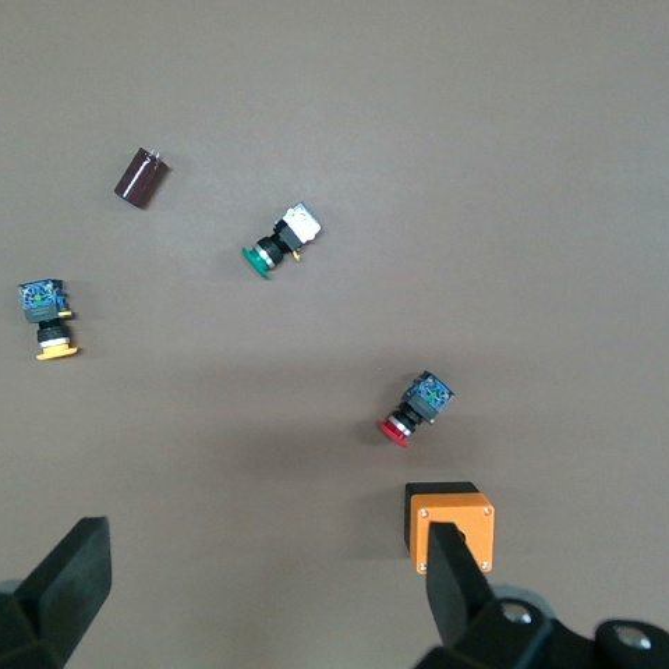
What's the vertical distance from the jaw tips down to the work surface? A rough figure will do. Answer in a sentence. To bring its tips level with the work surface, the hand must descend 409 mm.
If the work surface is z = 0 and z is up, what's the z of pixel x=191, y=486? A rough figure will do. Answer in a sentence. Measured up from the work surface, pixel x=191, y=486 is at 0 mm.
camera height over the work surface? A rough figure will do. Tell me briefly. The lens's height over the work surface is 564 mm.
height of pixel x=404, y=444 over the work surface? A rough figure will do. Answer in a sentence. Measured up from the work surface, pixel x=404, y=444 is at 24 mm.
